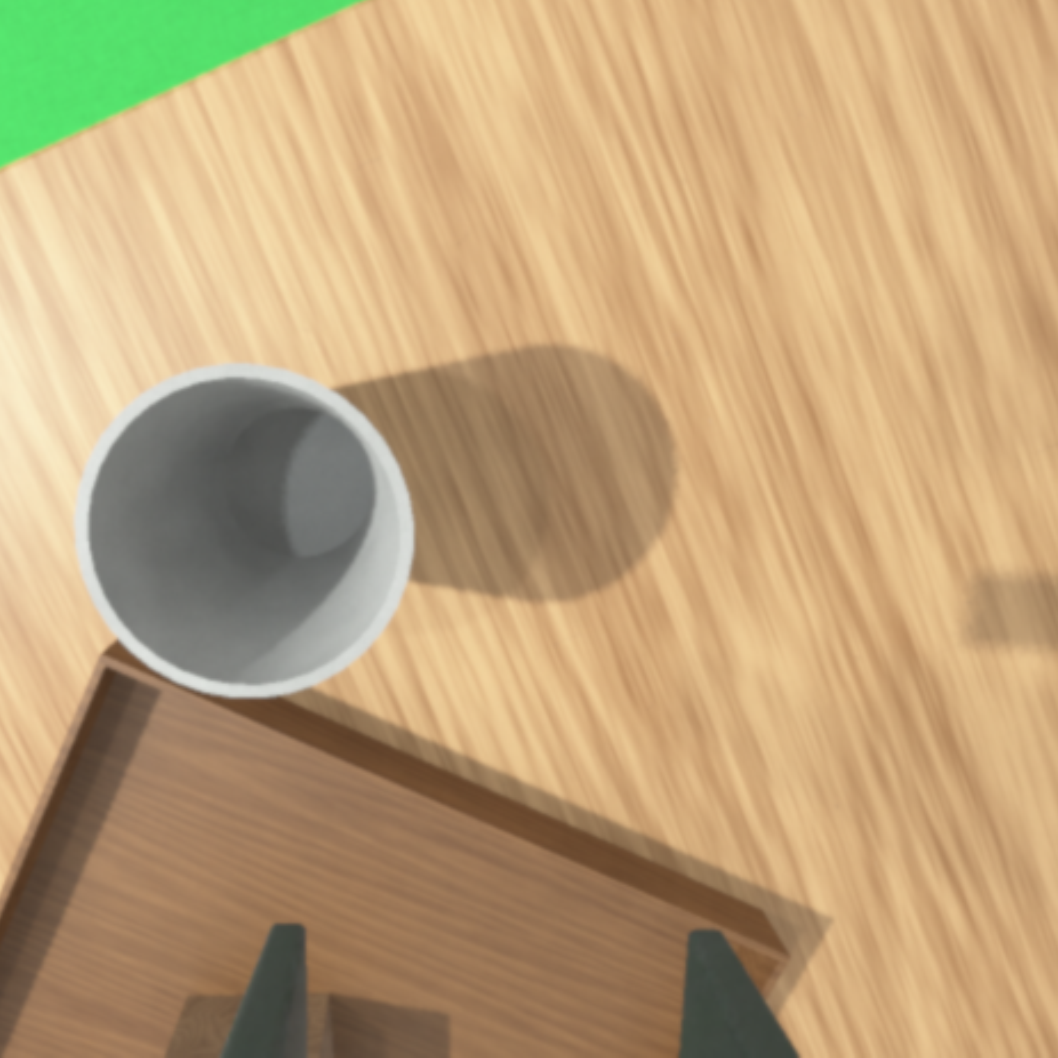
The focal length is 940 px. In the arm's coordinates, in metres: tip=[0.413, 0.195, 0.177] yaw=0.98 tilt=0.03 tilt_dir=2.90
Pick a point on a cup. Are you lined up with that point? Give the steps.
Cup: pixel (243, 531)
Where the gripper would land: (455, 596)
Gap right in the picture ~ -0.069 m
Gap up in the picture ~ 0.021 m
Picture right, in the arm's axes = (cos(yaw), sin(yaw)) = (cos(0.98), sin(0.98)) = (0.557, 0.830)
Picture up, in the arm's axes = (-sin(yaw), cos(yaw)) = (-0.830, 0.557)
Move = gap right * picture right + gap up * picture up = -0.069 * (0.557, 0.830) + 0.021 * (-0.830, 0.557) = (-0.056, -0.046) m
Goal = tip + move = (0.413, 0.195) + (-0.056, -0.046) = (0.357, 0.149) m
Distance to move = sqrt((-0.056)**2 + (-0.046)**2) = 0.072 m
Lined up (within 0.02 m)? 0.072 >= 0.02, so no
